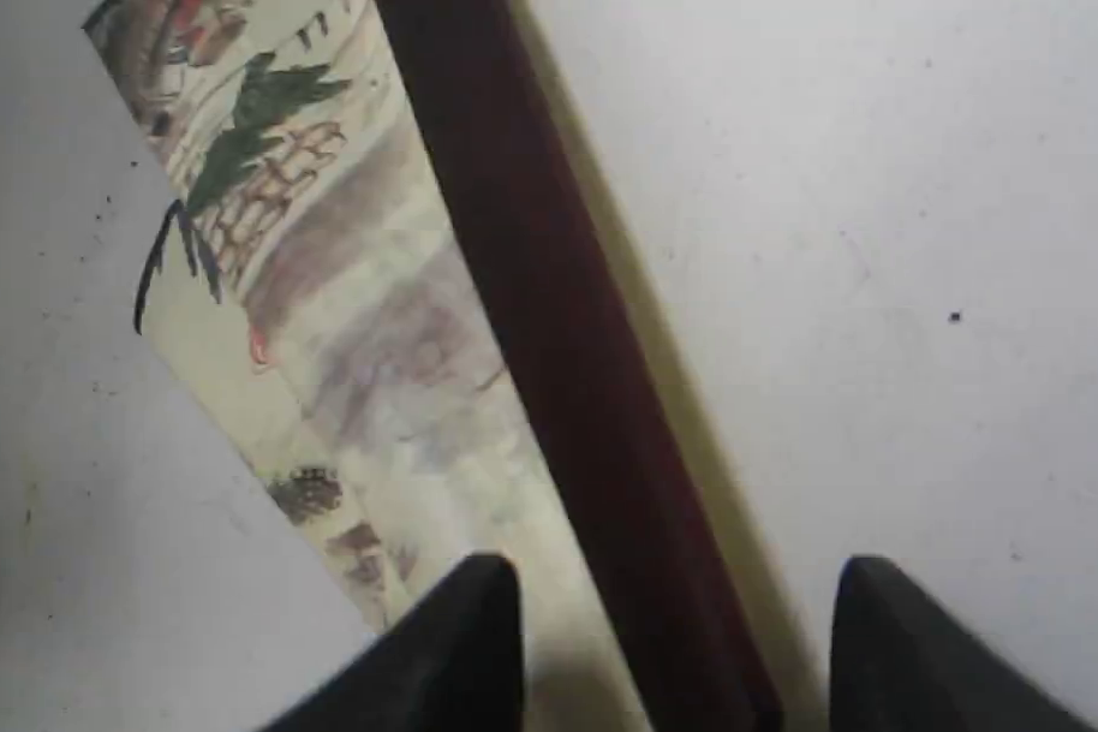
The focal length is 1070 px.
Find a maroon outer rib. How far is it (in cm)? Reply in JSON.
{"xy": [565, 334], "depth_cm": 14.9}
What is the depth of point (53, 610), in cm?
30.5
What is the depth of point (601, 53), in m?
0.164
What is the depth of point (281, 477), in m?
0.212
